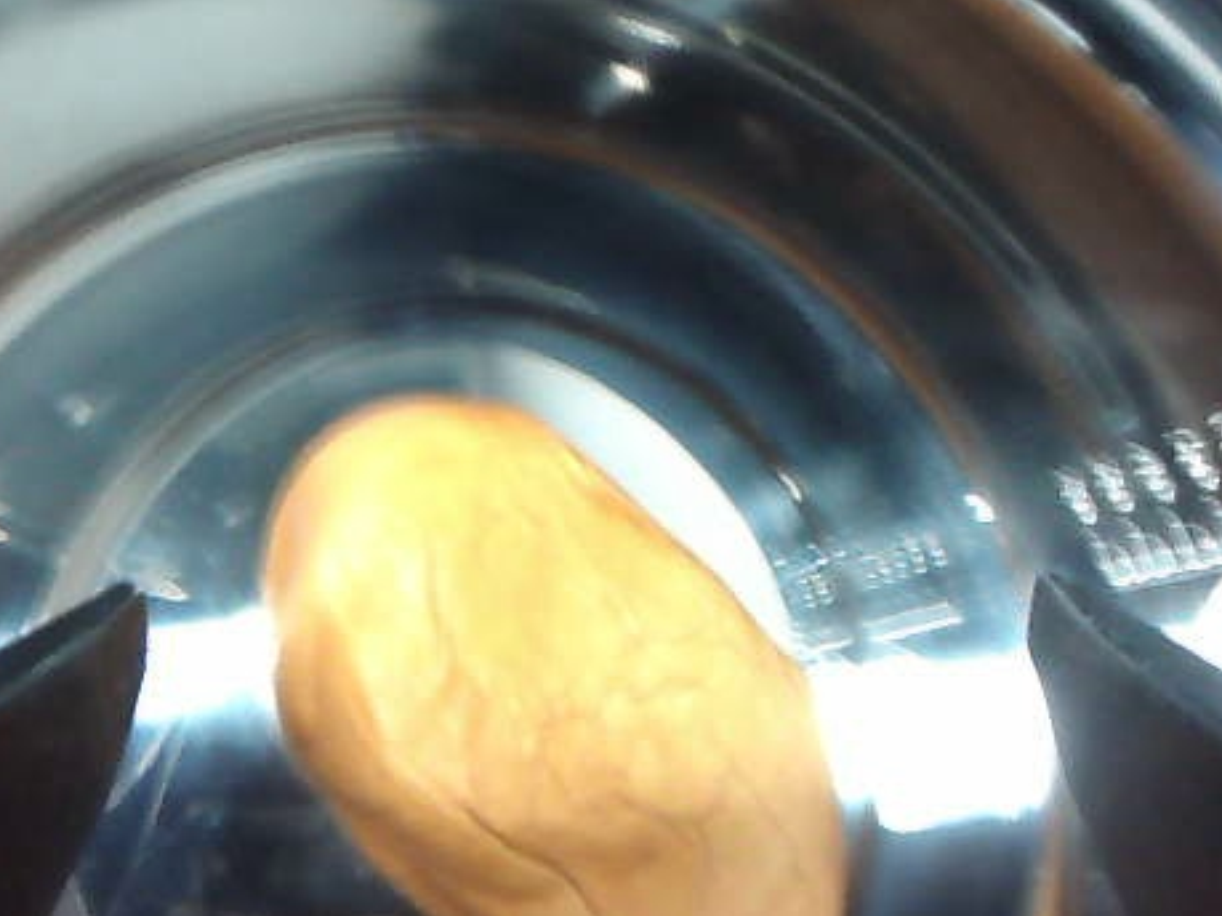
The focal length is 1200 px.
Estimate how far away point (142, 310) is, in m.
0.186
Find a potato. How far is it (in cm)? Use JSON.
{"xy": [549, 722], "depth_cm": 12.7}
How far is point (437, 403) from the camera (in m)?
0.143
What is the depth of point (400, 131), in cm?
19.7
